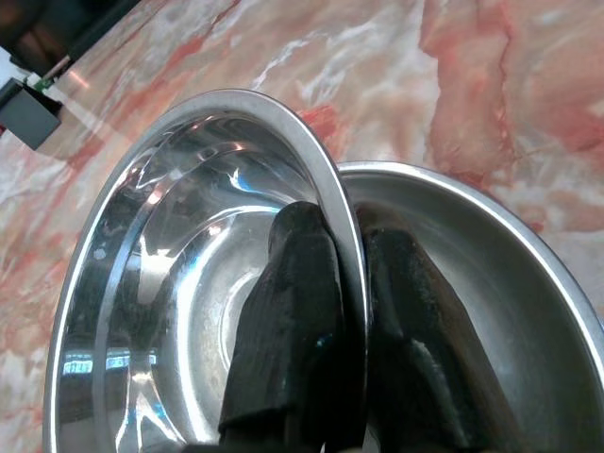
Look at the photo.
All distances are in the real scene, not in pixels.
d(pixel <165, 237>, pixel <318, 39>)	23 cm
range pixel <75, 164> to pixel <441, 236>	47 cm
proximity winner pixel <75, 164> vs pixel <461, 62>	Pixel <461, 62>
